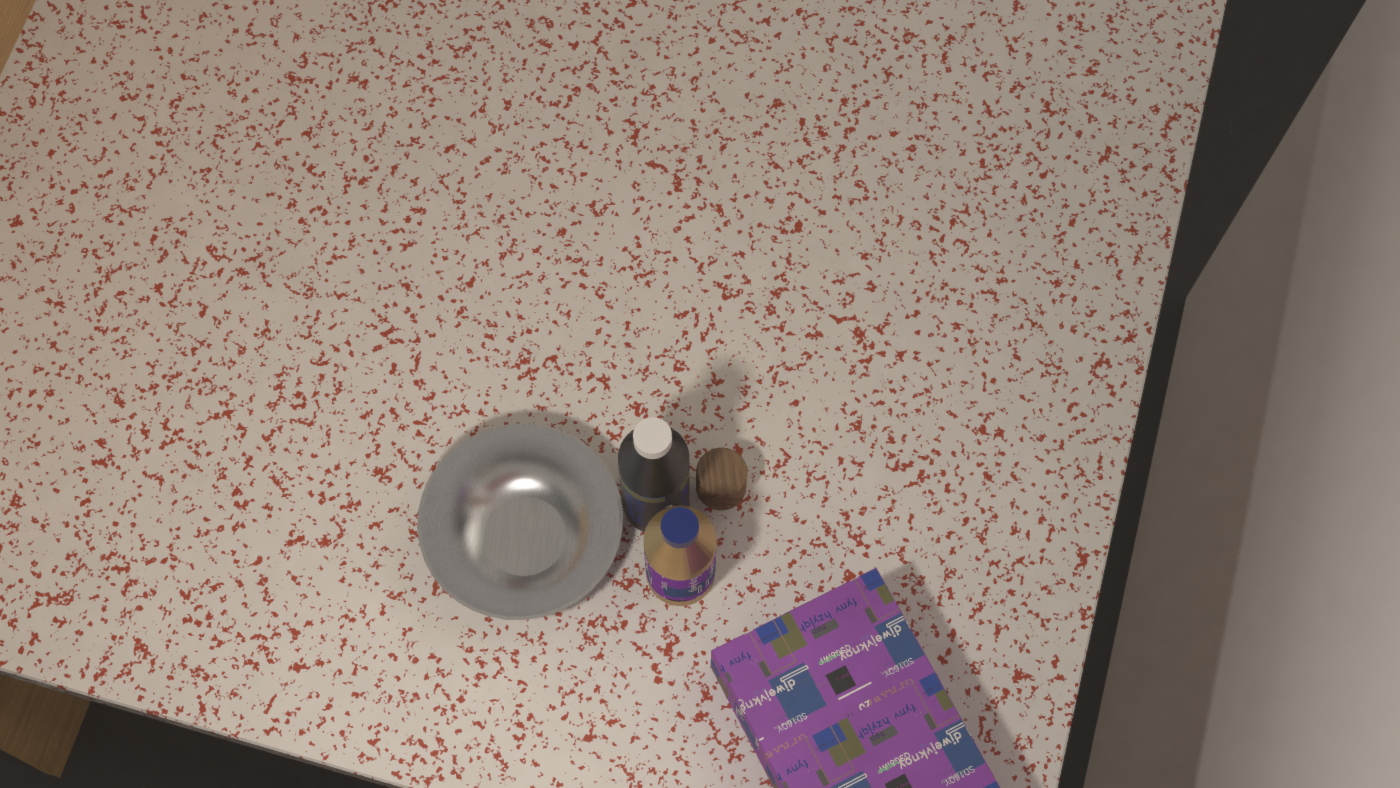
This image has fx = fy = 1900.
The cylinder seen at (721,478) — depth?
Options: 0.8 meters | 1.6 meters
1.6 meters
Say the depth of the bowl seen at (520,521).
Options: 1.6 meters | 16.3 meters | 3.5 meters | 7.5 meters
1.6 meters
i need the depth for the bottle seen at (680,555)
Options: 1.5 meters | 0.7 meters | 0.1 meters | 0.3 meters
1.5 meters
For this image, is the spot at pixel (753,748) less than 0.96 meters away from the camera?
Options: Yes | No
No
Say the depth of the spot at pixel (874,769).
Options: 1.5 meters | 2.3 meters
1.5 meters
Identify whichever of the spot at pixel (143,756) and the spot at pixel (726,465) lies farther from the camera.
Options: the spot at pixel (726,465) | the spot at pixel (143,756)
the spot at pixel (143,756)
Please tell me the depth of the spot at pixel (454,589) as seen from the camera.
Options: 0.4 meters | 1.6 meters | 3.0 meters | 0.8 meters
1.6 meters
